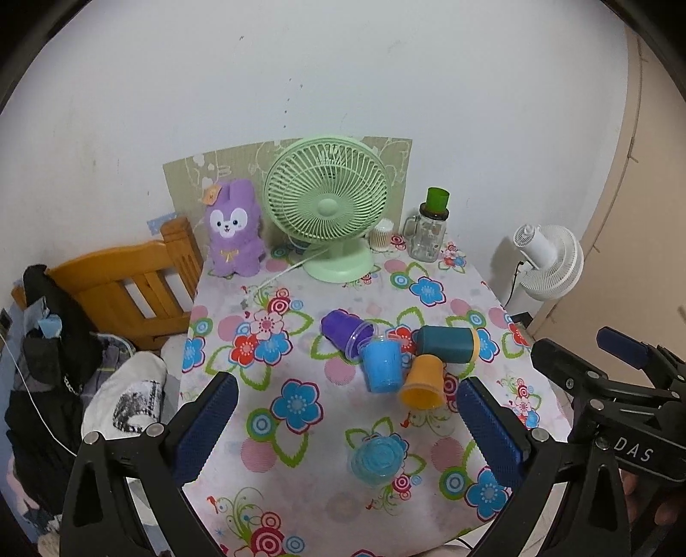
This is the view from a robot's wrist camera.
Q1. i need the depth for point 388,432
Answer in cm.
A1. 37.0

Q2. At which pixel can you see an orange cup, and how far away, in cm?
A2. 422,381, 35.8 centimetres

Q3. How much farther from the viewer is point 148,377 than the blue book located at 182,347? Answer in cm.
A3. not visible

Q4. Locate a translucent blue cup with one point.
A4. 377,458

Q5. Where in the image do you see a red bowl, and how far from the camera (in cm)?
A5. not in the image

